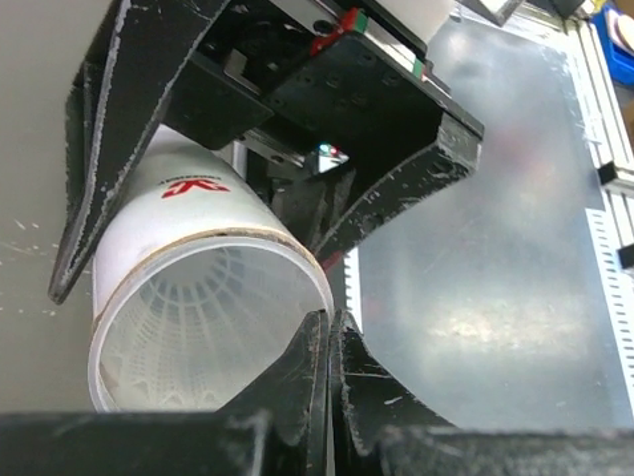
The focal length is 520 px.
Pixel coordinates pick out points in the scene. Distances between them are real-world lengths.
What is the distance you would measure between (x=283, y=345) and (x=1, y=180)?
379mm

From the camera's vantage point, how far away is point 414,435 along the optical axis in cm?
3.3

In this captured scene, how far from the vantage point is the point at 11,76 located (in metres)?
0.468

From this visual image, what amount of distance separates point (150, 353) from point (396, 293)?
39.0cm

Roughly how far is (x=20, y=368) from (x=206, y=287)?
0.951ft

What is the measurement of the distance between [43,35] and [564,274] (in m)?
0.619

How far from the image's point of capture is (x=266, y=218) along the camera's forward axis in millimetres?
150

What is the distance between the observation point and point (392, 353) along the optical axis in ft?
1.624

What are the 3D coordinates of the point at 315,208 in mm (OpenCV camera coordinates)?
(0, -11, 198)

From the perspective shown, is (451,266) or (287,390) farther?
(451,266)

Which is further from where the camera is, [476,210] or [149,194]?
[476,210]

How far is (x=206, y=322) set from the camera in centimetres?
16.8

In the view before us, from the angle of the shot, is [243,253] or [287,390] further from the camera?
[243,253]

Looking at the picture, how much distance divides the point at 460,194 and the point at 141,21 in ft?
1.728

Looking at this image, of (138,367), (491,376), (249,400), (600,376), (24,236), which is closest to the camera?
(249,400)

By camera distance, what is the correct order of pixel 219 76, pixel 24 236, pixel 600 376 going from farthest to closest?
pixel 600 376
pixel 24 236
pixel 219 76

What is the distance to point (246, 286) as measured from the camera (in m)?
0.162

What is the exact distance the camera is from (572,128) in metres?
0.744

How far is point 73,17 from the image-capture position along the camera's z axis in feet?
1.689

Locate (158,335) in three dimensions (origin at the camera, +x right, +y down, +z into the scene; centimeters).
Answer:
(-4.9, 3.1, 16.2)

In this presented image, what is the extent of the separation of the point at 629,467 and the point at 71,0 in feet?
1.999

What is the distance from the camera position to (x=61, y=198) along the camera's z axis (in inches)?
17.35

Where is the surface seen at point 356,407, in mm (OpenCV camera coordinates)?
(6, 26, 80)
